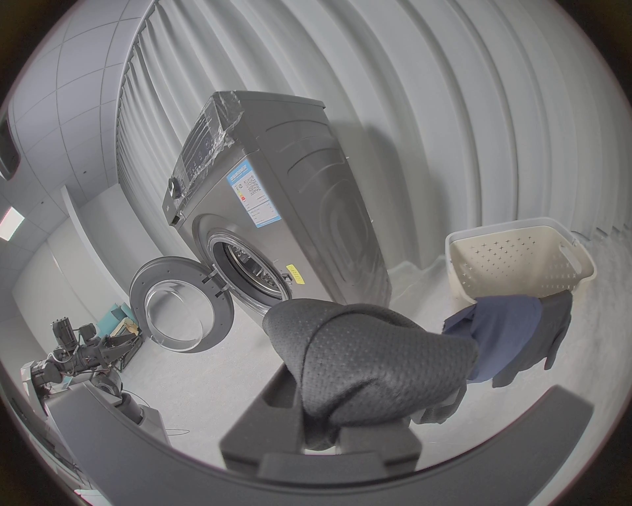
Camera distance of pixel <274, 224>? about 295 mm
What's the depth of pixel <327, 243> in this frame? about 364 mm
What is the distance between pixel <238, 369> and pixel <316, 265>, measured point to point? about 896 mm
i need the depth for pixel <401, 255> about 892 mm
Estimate the true distance between pixel <401, 255> and pixel <431, 253>. about 167 mm
pixel <238, 369> or pixel <316, 265> nearer to camera pixel <316, 265>
